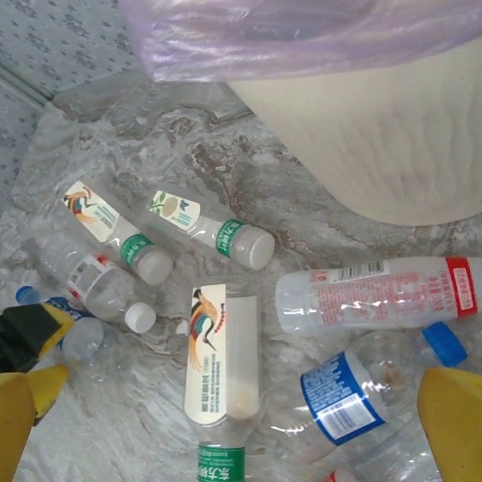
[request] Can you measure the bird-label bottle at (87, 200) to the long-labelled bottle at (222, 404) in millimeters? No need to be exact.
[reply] 332 mm
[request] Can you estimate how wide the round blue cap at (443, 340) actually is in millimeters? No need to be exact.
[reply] 17 mm
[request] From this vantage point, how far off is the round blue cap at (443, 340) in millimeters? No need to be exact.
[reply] 268 mm
